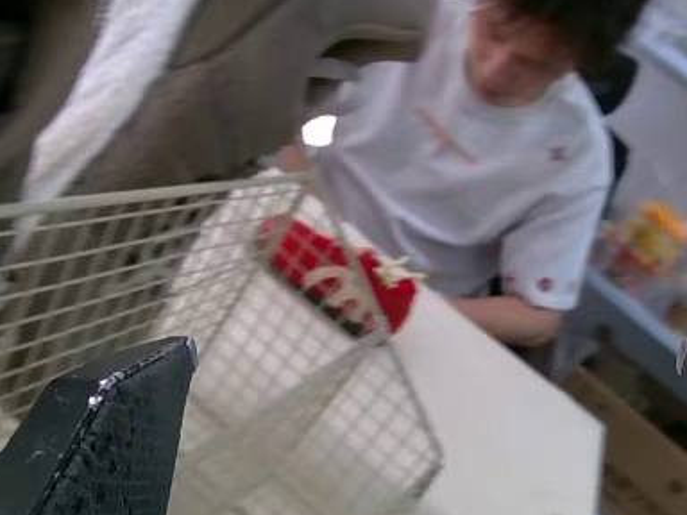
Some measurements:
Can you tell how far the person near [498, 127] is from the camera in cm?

96.3

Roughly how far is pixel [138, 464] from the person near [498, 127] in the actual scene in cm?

93.6

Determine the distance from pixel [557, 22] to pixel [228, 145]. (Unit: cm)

67.9

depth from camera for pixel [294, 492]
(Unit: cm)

43.0

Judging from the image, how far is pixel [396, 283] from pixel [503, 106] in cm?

43.6

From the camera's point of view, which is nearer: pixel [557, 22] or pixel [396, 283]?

pixel [396, 283]

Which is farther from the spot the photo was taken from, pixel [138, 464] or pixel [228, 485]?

pixel [228, 485]

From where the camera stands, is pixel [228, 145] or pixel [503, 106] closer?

pixel [228, 145]

